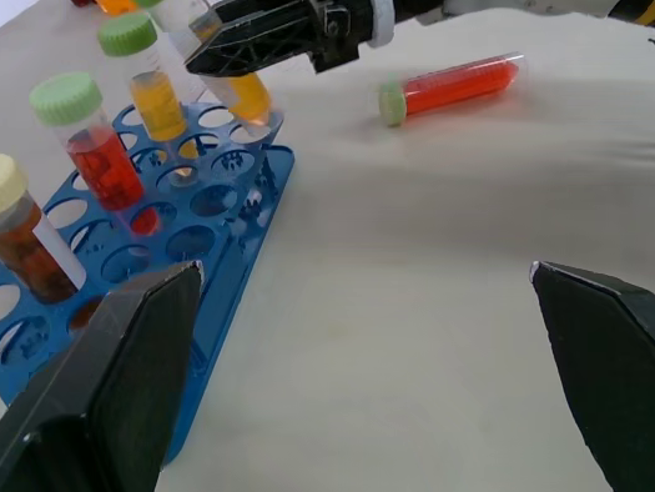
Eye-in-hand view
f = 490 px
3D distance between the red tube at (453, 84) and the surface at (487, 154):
6.7 centimetres
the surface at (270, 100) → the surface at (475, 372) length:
20.8 centimetres
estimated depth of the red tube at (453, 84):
38.2 centimetres
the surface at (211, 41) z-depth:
26.8 centimetres
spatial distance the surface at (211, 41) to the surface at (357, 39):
8.1 centimetres
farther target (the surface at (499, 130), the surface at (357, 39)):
The surface at (499, 130)
